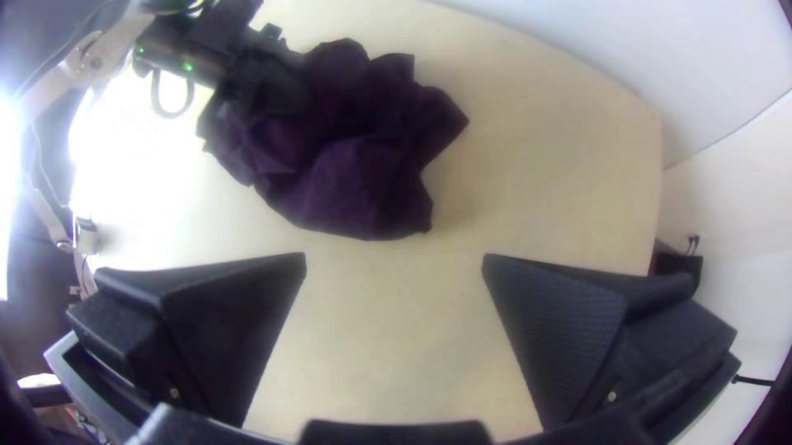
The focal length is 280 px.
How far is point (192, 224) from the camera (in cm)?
32.8
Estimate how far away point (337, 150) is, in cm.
25.6
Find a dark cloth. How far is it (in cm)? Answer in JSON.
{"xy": [331, 160], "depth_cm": 25.5}
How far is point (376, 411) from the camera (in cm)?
25.8
